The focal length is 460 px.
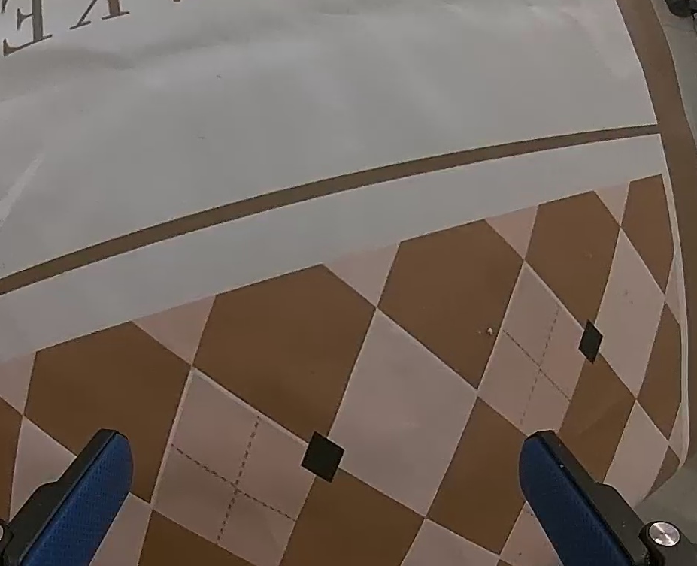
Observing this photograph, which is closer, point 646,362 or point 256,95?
point 256,95

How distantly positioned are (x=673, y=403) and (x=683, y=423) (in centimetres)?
2.3

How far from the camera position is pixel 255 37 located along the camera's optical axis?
0.134m

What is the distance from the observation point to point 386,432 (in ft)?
0.507

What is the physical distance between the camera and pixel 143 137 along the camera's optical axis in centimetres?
12.6

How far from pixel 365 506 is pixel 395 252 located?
91 mm

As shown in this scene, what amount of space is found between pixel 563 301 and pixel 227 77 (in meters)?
0.150

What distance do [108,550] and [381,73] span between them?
0.630 feet

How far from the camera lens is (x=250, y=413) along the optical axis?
0.140 meters

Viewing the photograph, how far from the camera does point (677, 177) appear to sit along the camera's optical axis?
0.197m

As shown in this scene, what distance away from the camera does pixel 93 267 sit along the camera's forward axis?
0.407ft

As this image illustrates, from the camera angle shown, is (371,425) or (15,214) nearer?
(15,214)

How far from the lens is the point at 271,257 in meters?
0.140

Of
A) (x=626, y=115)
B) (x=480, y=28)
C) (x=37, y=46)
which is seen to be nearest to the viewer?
(x=37, y=46)

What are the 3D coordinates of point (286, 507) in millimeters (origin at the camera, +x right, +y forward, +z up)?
(-21, 145, -77)

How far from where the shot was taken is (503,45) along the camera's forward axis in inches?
6.33

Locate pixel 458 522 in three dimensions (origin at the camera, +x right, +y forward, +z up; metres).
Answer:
(0.046, 0.167, -0.096)

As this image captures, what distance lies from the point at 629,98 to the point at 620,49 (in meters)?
0.027

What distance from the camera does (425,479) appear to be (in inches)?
6.32

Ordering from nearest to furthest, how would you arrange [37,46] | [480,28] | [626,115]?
[37,46]
[480,28]
[626,115]

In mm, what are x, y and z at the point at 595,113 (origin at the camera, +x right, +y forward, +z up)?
(111, 176, 76)

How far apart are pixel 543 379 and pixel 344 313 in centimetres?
8.9

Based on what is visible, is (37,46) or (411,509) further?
(411,509)
